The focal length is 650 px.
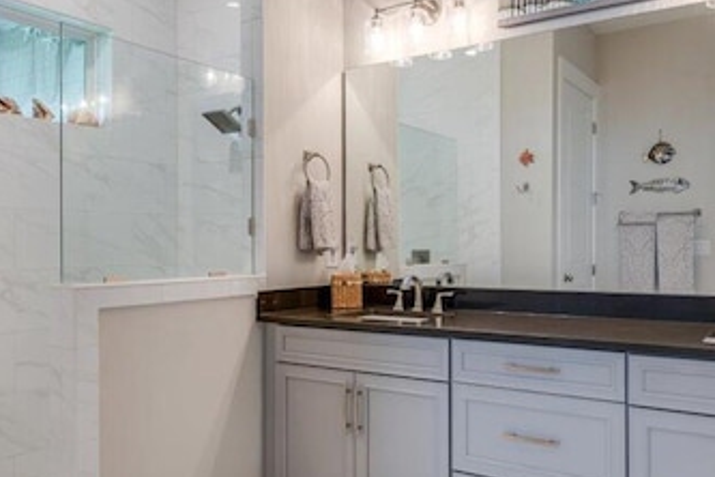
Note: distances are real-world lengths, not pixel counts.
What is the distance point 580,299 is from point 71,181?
1.95 meters

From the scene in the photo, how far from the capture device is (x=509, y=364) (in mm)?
2158

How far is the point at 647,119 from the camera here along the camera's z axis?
2.41 meters

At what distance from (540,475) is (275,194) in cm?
164

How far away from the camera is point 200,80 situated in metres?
2.86

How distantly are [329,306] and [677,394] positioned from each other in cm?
177

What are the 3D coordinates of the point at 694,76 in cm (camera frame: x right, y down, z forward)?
(127, -61, 232)

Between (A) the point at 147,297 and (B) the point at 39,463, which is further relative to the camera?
(B) the point at 39,463

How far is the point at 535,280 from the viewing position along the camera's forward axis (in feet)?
8.86

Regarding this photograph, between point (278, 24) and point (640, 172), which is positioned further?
point (278, 24)

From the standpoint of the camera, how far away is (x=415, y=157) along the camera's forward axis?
3142mm

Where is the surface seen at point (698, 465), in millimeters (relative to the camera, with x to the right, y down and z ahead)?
(981, 650, 1758)

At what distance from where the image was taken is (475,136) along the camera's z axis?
2936mm

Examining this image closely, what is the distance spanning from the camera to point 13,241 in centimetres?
329

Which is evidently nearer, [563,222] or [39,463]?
[563,222]

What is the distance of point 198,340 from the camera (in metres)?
2.65

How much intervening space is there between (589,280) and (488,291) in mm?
477

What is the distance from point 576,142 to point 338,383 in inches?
54.0

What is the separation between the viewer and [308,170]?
10.3 ft

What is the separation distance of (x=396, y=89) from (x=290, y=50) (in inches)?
20.7

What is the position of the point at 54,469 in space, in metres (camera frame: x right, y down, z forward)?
(-1.00, 0.78, 2.33)

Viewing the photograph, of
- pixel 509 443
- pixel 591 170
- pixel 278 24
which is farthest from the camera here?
pixel 278 24

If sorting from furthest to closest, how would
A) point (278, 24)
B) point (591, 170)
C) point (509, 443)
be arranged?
point (278, 24)
point (591, 170)
point (509, 443)
